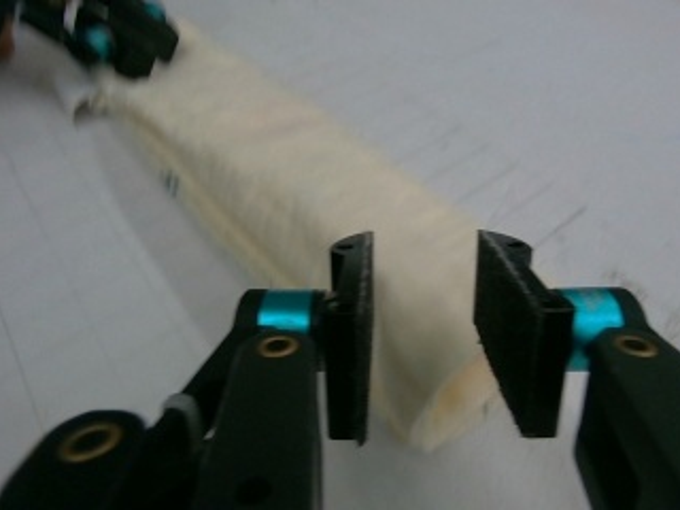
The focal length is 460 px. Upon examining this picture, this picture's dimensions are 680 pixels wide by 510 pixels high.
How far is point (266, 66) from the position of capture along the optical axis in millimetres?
292

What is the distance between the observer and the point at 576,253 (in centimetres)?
18.2

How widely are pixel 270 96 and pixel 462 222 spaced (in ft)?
0.429

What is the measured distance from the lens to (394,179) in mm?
204

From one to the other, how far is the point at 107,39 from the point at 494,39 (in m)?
0.234

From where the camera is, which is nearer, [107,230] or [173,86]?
[107,230]

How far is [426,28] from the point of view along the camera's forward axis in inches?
12.51

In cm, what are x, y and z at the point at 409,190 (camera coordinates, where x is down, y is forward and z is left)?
(-2.8, 19.8, -3.0)

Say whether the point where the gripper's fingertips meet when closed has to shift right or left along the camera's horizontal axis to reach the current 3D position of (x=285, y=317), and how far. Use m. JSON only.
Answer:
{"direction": "left", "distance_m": 0.027}

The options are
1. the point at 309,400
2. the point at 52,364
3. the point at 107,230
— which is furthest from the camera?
the point at 107,230

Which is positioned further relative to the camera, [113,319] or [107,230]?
[107,230]

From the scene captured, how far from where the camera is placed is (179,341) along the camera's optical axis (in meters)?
0.167

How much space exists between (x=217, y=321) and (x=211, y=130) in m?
0.104

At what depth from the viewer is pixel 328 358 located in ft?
0.245

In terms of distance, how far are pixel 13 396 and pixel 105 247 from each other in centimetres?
6.4

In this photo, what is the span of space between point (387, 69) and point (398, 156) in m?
0.086

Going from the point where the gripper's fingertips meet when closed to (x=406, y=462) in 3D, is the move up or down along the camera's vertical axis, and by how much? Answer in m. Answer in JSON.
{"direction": "down", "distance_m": 0.055}

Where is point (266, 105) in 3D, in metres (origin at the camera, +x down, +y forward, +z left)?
(-0.079, 0.246, 0.038)

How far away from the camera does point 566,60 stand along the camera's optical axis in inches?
11.07

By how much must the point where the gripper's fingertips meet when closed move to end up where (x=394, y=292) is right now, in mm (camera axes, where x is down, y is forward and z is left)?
(6, 44, 0)

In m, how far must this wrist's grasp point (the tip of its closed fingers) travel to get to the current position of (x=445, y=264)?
0.059

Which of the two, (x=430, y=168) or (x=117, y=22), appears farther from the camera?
(x=117, y=22)

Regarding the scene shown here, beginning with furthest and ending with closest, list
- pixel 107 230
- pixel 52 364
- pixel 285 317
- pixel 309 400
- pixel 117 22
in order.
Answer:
1. pixel 117 22
2. pixel 107 230
3. pixel 52 364
4. pixel 285 317
5. pixel 309 400

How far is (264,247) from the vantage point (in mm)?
189

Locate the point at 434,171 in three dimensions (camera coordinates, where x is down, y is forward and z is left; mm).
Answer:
(-40, 219, -46)

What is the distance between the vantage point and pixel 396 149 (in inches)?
9.08

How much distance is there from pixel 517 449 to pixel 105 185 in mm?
207
